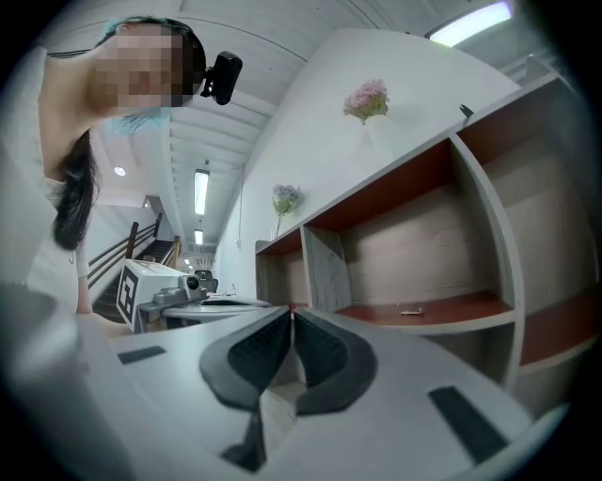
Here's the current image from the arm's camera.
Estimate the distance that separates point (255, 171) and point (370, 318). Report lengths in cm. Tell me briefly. 153.2 centimeters or so.
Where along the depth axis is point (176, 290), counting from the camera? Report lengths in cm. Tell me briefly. It's 13.7 centimeters away.
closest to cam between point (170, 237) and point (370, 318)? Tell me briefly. It looks like point (370, 318) is nearer.
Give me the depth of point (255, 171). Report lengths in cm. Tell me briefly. Looks like 136.2 centimeters.
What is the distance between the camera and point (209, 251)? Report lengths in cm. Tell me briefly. Point (209, 251) sits about 368.9 centimeters away.
